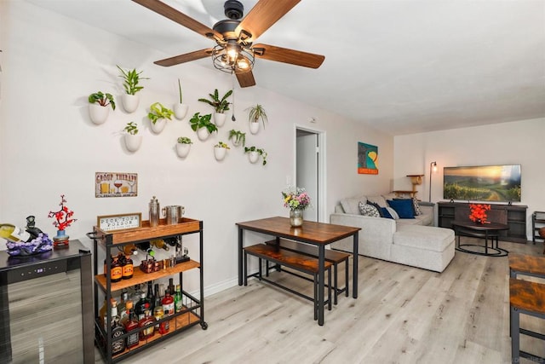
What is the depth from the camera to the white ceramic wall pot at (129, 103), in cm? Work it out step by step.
Edge pixels: (130, 94), (130, 113)
Actual size across the line of sight: about 15.5 cm
Apparent size = 113 - 94 = 19 px
Focal length: about 260 px
Distance from the camera = focal length * actual size / apparent size = 260 * 15.5 / 19 = 212.1 cm
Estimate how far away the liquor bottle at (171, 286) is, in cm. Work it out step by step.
Edge pixels: (171, 277), (170, 294)
Actual size across the line of sight: about 14.5 cm
Apparent size = sqrt((171 - 170)^2 + (294 - 277)^2) = 17 px
Distance from the camera = focal length * actual size / apparent size = 260 * 14.5 / 17 = 221.8 cm
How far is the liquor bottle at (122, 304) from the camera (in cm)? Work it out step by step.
Edge pixels: (124, 289), (121, 323)
Actual size across the line of sight: about 25.5 cm
Apparent size = sqrt((124 - 121)^2 + (323 - 289)^2) = 34 px
Distance from the camera = focal length * actual size / apparent size = 260 * 25.5 / 34 = 195.0 cm
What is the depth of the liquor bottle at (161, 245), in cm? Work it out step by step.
Edge pixels: (150, 242), (169, 246)
Actual size across the line of sight: about 16.6 cm
Apparent size = sqrt((169 - 150)^2 + (246 - 242)^2) = 19 px
Distance from the camera = focal length * actual size / apparent size = 260 * 16.6 / 19 = 227.2 cm
